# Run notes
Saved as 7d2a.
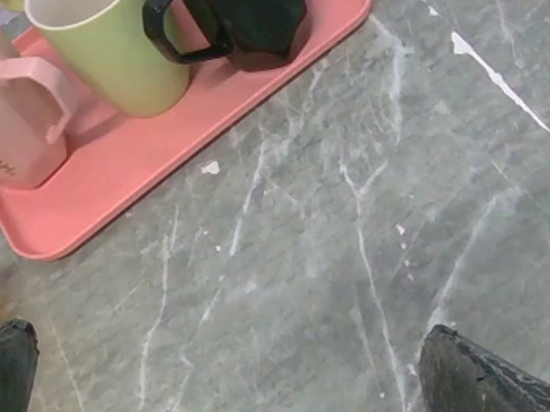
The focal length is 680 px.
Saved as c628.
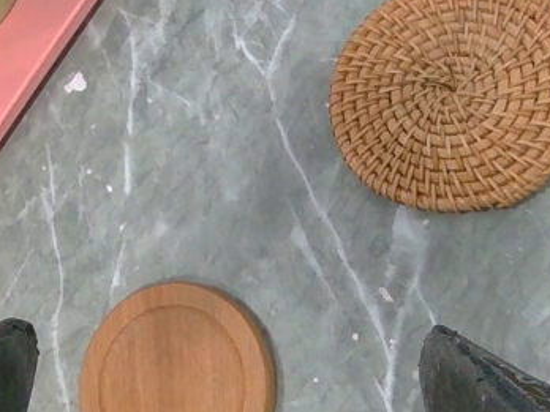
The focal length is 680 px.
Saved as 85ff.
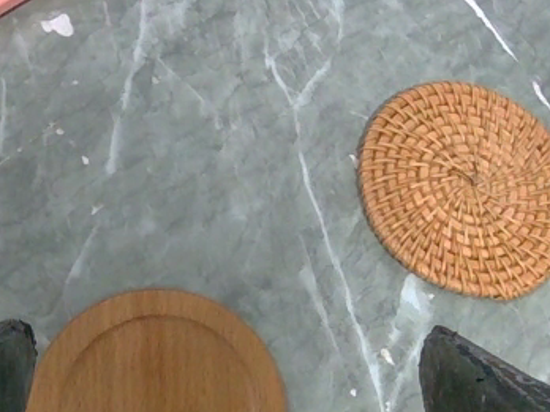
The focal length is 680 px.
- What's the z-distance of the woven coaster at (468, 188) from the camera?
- 29.2 cm.
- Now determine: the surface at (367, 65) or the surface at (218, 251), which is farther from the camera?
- The surface at (367, 65).
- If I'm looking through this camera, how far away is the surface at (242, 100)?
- 29.1 cm.
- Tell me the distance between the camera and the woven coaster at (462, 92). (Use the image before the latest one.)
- 26.7 cm.
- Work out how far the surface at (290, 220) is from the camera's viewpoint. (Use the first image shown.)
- 41.5 cm.
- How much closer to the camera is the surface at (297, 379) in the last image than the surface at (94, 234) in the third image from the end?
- 20.1 cm.
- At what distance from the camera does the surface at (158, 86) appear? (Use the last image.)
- 28.5 cm.
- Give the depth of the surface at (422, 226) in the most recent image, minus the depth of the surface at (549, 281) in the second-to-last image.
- 3.7 cm.
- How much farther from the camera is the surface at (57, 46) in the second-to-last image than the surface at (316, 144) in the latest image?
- 5.1 cm.
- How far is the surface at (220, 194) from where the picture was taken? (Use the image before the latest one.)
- 30.1 cm.
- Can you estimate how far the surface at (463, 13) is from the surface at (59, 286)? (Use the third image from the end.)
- 32.0 cm.
